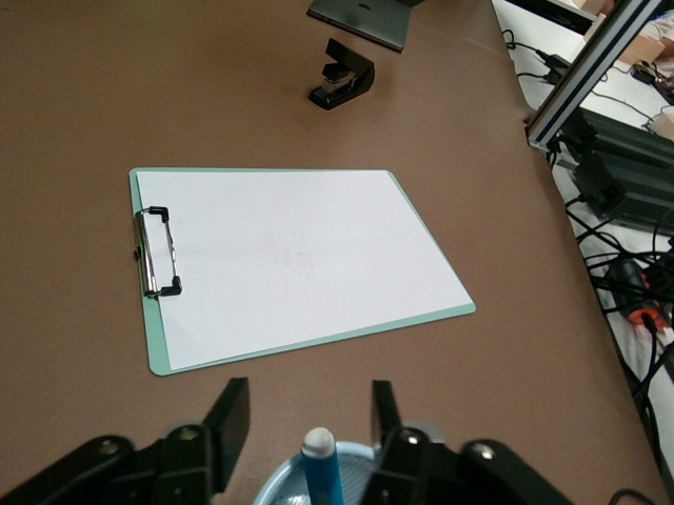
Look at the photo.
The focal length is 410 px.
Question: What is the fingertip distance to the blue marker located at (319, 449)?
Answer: It's 1.8 cm.

